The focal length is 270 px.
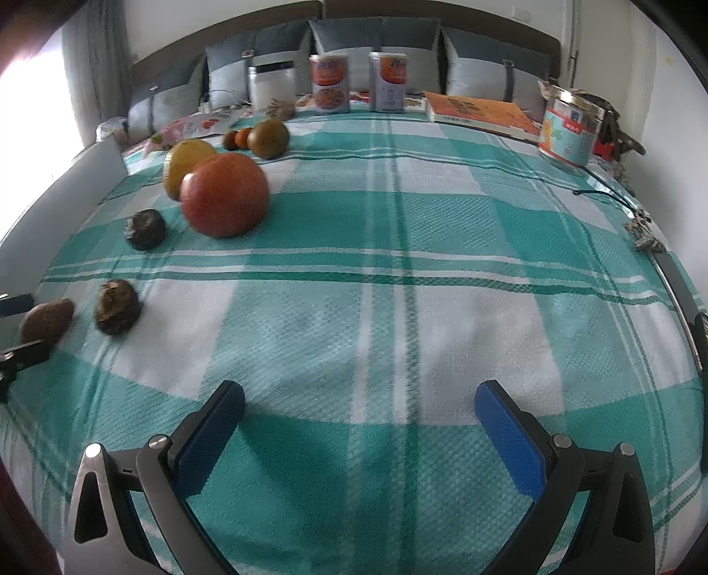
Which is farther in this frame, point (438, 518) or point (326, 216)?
point (326, 216)

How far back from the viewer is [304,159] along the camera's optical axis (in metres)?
0.255

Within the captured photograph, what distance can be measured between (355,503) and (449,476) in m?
0.037

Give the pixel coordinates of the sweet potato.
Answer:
[46, 321]

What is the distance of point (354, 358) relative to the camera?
12.0 centimetres

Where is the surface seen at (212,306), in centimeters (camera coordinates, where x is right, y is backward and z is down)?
(-8.3, -14.0, 0.1)

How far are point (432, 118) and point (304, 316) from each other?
0.399 metres

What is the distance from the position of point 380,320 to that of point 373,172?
0.524 ft

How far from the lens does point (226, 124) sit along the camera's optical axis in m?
0.396

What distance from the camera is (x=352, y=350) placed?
0.123 m

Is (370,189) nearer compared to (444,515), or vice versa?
(444,515)

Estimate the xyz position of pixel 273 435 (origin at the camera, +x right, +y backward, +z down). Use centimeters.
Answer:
(-3.5, -9.9, 5.4)

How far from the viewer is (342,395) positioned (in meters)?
0.110

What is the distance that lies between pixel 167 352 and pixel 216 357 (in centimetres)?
3.4

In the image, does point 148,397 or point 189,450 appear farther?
point 148,397

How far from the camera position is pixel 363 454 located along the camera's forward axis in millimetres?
94

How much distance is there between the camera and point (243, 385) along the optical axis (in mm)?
112

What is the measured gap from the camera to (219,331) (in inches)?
5.12
